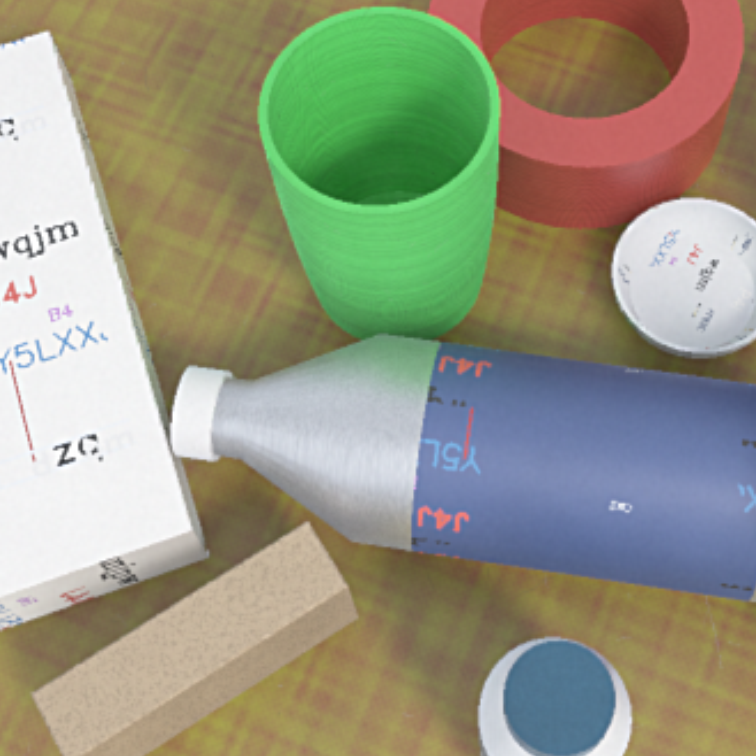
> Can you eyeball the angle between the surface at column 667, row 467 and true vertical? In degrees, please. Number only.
78
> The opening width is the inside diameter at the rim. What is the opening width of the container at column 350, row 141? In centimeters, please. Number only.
6.8
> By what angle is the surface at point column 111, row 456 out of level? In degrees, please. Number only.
0
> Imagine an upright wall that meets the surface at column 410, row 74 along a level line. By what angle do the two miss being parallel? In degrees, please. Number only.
1
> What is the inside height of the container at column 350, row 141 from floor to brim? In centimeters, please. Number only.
11.0
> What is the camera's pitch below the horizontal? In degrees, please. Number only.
69
